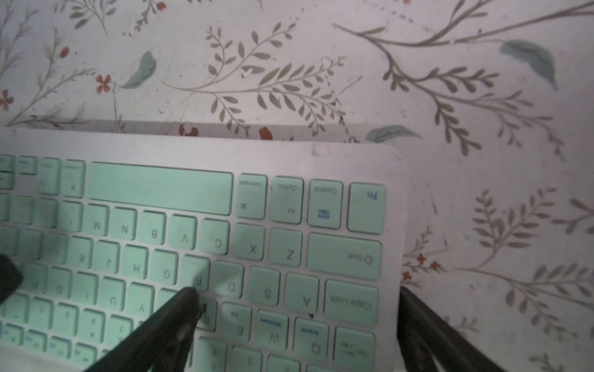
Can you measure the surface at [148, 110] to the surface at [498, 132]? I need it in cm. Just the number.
18.3

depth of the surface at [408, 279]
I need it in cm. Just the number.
9.8

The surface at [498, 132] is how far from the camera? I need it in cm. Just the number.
9.3

